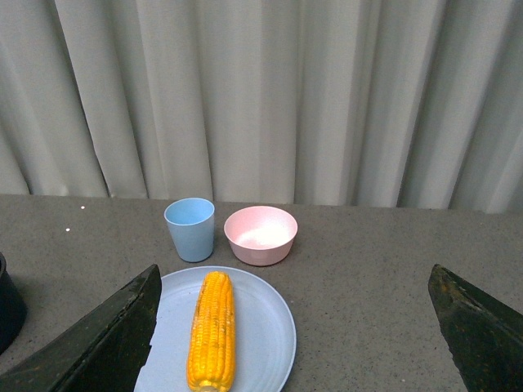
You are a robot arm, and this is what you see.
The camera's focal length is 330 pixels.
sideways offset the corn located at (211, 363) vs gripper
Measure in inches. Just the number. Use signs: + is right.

-2.3

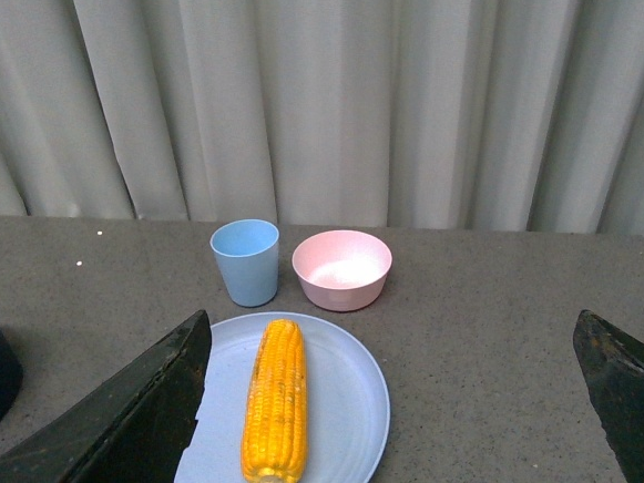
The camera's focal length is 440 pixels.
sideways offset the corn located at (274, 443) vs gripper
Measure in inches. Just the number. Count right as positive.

-2.4

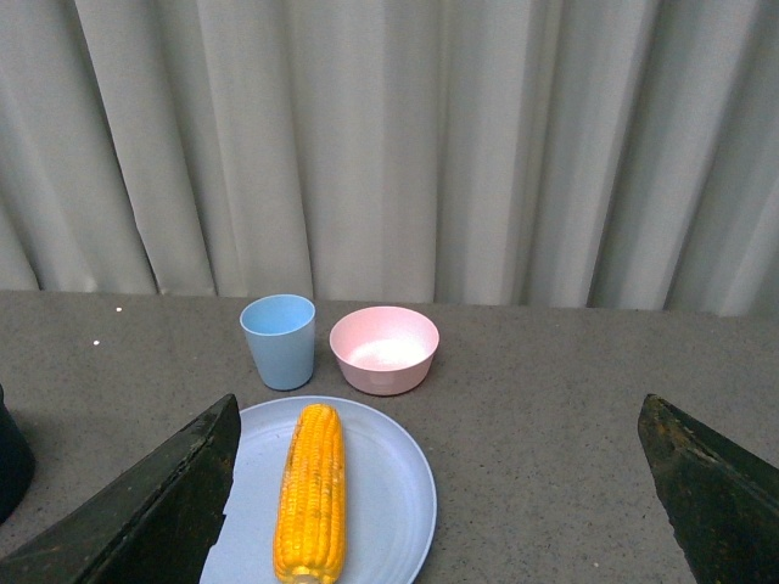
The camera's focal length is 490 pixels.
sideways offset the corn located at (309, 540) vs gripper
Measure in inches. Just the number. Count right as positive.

-2.4

